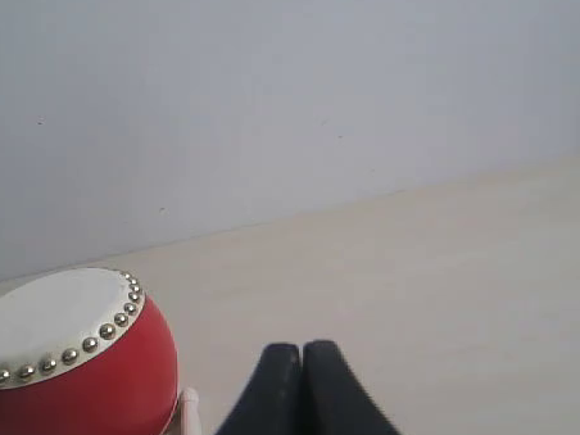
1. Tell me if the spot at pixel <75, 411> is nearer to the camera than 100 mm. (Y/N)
N.
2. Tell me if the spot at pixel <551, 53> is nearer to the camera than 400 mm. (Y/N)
N.
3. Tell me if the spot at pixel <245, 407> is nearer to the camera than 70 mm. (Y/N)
N.
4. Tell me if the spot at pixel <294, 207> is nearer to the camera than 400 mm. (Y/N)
N.
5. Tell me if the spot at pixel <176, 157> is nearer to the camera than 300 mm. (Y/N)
N.
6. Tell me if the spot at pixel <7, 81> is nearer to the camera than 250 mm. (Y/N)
N.
